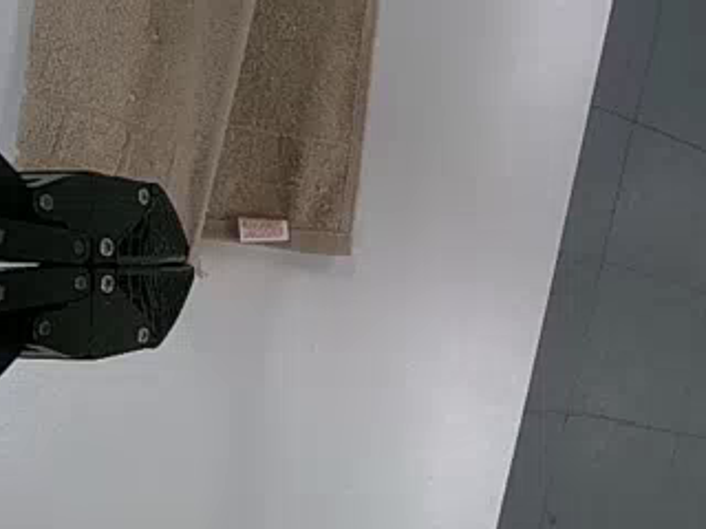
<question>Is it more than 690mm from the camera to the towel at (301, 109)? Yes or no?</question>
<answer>no</answer>
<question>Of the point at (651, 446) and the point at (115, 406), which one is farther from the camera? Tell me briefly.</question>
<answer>The point at (651, 446), it's more distant.</answer>
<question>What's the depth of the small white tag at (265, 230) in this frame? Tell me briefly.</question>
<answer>Roughly 275mm.</answer>
